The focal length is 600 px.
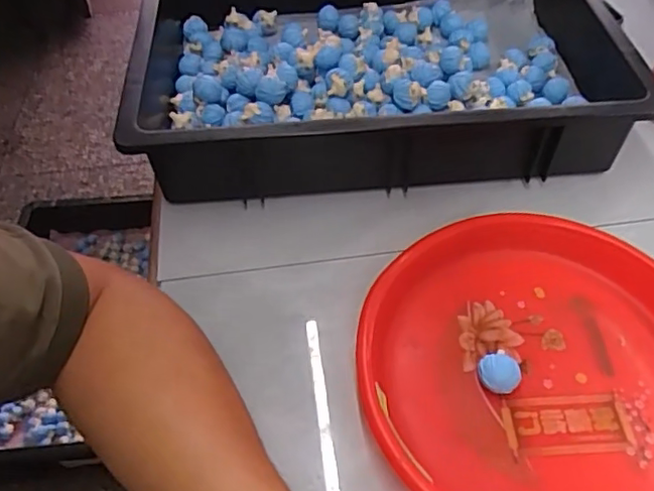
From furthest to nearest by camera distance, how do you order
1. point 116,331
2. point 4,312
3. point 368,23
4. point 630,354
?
point 368,23
point 630,354
point 116,331
point 4,312

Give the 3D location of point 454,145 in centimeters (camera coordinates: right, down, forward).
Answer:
(10.8, -8.4, 49.5)

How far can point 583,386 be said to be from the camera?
1.392ft

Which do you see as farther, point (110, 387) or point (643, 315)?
point (643, 315)

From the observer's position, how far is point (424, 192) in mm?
546

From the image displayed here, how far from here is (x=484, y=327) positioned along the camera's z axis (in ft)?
1.492

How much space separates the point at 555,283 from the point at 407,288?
0.121 metres

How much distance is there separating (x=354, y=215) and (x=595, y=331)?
217 mm

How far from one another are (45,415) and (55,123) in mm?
859

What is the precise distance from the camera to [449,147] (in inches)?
19.57

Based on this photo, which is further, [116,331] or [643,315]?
[643,315]

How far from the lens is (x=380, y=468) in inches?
15.77

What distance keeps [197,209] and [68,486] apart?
79.7cm

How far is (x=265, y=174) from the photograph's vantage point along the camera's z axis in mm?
509

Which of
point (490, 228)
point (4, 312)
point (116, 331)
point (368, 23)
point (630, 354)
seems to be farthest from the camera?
point (368, 23)

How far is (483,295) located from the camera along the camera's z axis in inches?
18.50

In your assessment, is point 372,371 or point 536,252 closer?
point 372,371

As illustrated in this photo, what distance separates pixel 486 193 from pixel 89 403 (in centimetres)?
36.6

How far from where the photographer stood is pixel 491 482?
0.383m

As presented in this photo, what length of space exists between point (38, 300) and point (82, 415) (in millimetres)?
74

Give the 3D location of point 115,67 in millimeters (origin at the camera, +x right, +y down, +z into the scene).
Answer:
(-649, -551, 1849)

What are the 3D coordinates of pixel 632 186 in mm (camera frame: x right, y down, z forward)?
(286, -56, 548)

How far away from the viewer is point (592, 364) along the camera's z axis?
434 mm
